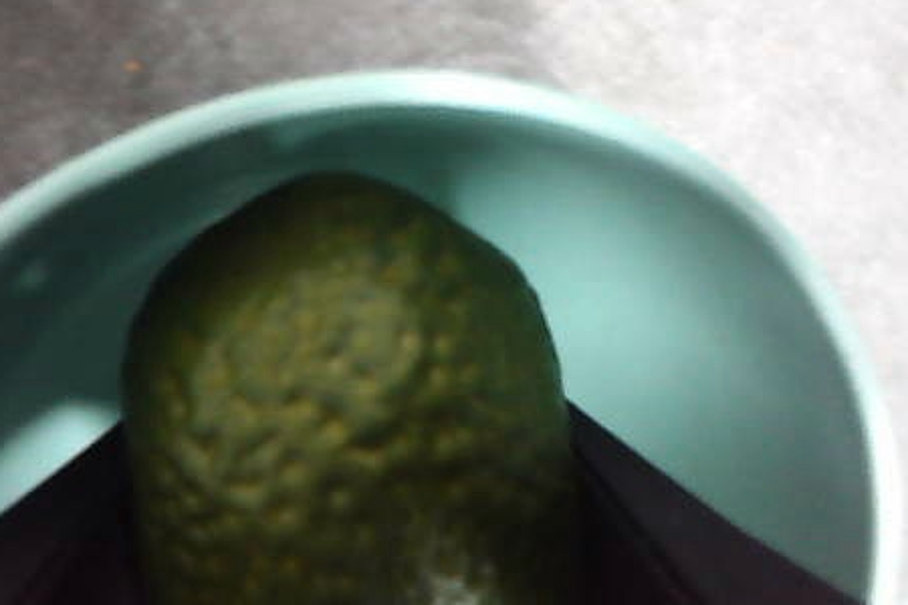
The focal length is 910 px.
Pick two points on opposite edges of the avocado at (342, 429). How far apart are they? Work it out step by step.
Real size ≈ 4.6 cm
Opposite edges: (128, 429), (565, 429)
Size in the image = 565 - 128 = 437 px
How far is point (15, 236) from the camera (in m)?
0.125
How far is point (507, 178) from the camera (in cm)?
14.4
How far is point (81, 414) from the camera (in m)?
0.140
